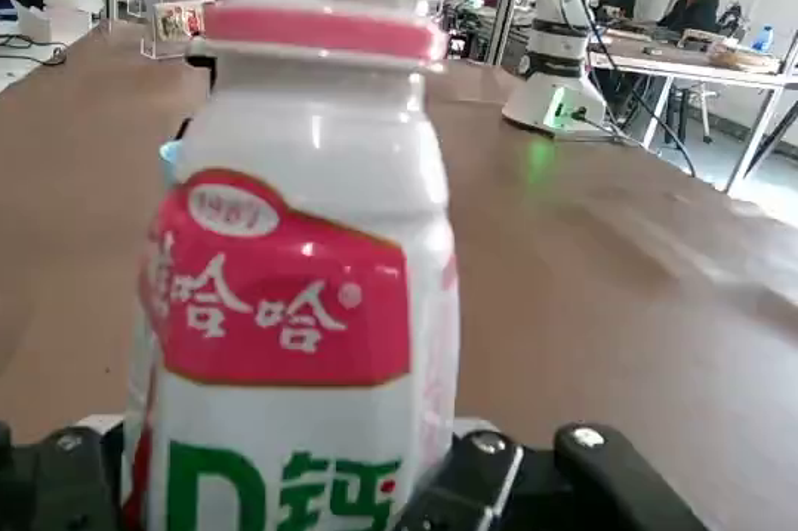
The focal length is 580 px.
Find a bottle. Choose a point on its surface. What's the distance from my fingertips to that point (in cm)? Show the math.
Where the fingertips would meet: at (296, 377), depth ≈ 15.6 cm
Bottle: at (299, 298), depth ≈ 7.7 cm
Forward = object depth − fingertip depth = 7.7 − 15.6 = -7.9 cm
Right of the fingertips ≈ 0.5 cm
Down from the fingertips ≈ -3.6 cm
Straight-line distance = √(forward² + right² + down²) = √((-7.9)² + 0.5² + (-3.6)²) = 8.7 cm
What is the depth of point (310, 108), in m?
0.081
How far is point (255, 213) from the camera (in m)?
0.079
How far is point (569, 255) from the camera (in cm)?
64.7
